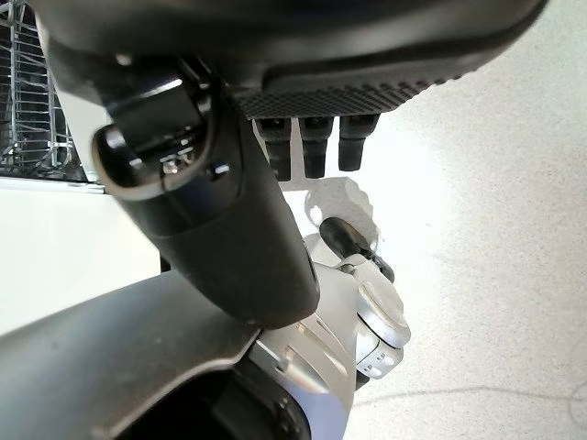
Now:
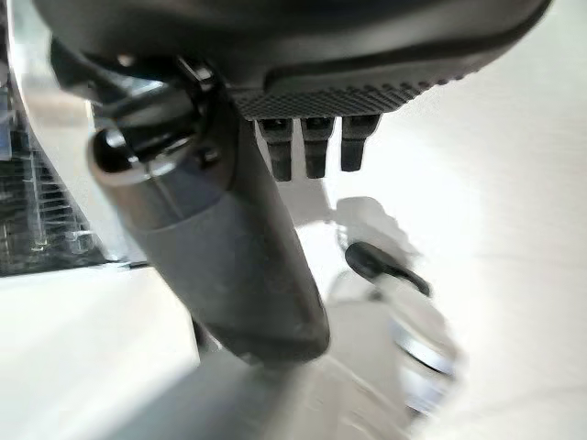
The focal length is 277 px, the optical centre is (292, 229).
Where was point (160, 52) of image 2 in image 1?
on the gripper
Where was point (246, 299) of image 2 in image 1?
moved
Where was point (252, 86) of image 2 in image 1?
on the gripper
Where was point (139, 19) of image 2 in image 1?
on the gripper
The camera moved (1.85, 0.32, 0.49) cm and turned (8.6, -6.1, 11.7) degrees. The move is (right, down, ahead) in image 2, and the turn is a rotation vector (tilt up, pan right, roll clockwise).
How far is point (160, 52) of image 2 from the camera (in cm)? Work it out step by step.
Match in image 1: it moves with the camera, so can't triangulate
Depth ≈ 4.4 cm
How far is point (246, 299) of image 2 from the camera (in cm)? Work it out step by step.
Match in image 1: it moved, so can't triangulate
Depth ≈ 7.2 cm
